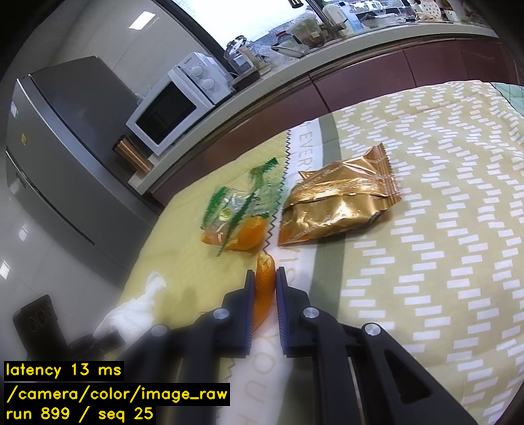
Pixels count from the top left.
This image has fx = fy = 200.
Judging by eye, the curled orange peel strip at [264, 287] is 4.6 inches from the camera.
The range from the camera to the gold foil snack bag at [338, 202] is 5.3 inches.
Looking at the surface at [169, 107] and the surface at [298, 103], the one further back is the surface at [169, 107].
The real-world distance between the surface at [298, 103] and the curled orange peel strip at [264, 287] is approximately 21.6 inches.
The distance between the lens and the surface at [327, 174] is 5.8 inches.
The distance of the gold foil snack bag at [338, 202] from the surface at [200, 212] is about 9.2 inches.
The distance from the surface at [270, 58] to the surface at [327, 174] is 36.3 inches.
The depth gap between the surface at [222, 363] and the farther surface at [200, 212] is 7.2 inches.
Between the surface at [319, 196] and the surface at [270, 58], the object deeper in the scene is the surface at [270, 58].
